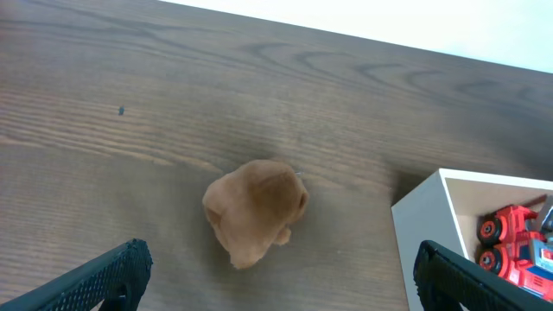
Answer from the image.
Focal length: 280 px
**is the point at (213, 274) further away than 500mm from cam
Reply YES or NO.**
NO

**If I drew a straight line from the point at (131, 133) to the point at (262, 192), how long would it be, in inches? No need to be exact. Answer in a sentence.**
The estimated distance from the point at (262, 192) to the point at (131, 133) is 9in.

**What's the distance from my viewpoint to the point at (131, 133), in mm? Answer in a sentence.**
Relative to the camera, the point at (131, 133) sits at a depth of 367mm.

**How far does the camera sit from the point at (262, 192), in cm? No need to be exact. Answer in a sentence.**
The point at (262, 192) is at a depth of 26cm.

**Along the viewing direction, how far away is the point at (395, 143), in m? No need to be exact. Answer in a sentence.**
The point at (395, 143) lies at roughly 0.42m from the camera.

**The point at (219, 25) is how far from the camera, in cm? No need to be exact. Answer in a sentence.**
The depth of the point at (219, 25) is 51cm.

